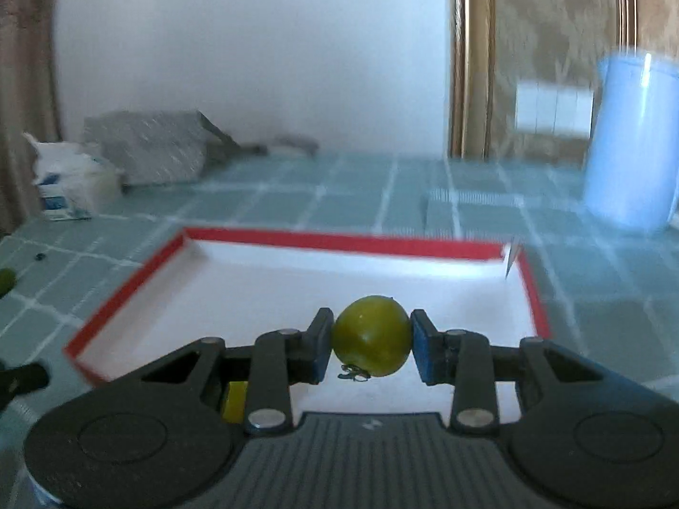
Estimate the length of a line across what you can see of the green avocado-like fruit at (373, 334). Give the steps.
Physical span ≈ 2.9 cm
Endpoints: (359, 367), (389, 297)
Span in the image = √((389 - 359)² + (367 - 297)²) = 76 px
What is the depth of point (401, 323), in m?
0.127
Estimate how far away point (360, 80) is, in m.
0.720
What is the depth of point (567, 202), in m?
0.448
